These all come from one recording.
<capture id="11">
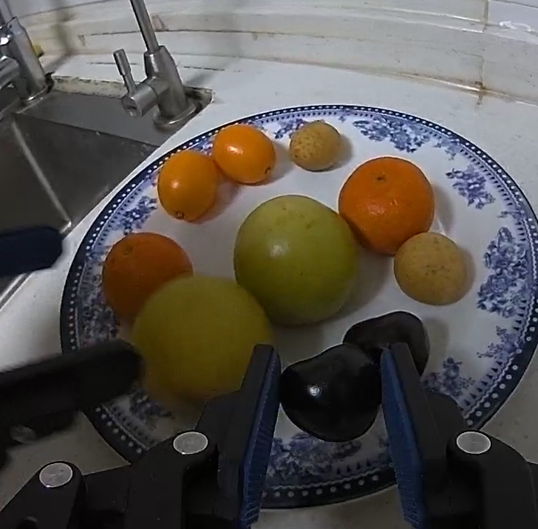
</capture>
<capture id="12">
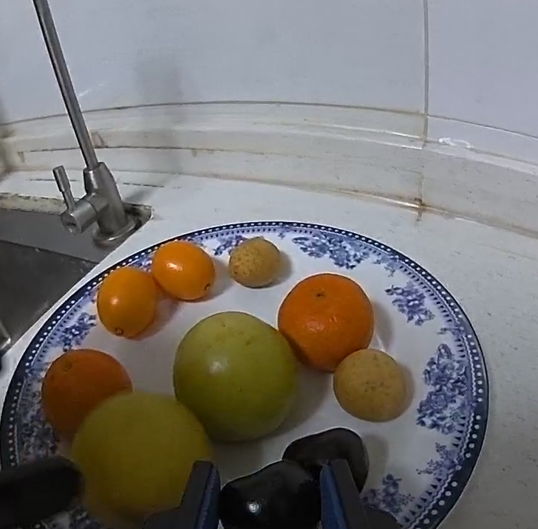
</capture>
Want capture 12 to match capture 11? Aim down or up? down
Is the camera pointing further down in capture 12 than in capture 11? no
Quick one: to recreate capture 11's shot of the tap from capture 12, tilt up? no
